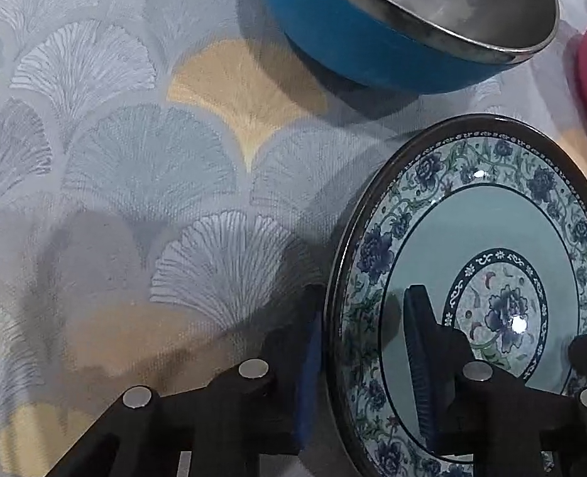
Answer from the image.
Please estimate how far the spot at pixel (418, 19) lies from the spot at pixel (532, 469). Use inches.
3.8 inches
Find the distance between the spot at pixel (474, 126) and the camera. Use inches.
5.3 inches
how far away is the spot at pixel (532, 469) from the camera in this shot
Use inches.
1.8 inches
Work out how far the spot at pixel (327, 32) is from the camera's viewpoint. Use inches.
3.9 inches
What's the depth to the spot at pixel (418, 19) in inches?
3.1 inches
